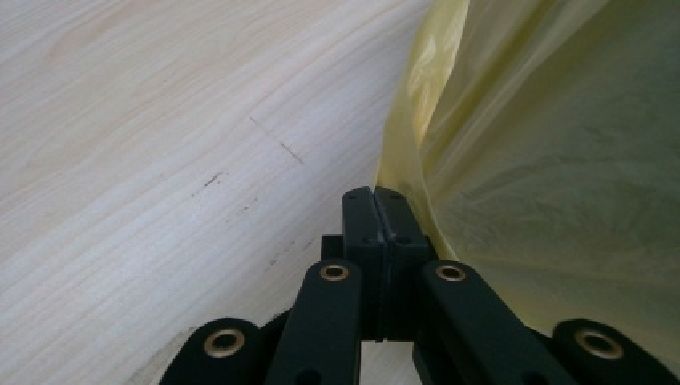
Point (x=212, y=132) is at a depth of 0.210 metres.
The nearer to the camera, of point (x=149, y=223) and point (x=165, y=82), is point (x=149, y=223).
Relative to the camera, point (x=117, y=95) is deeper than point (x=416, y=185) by 0.089 metres.
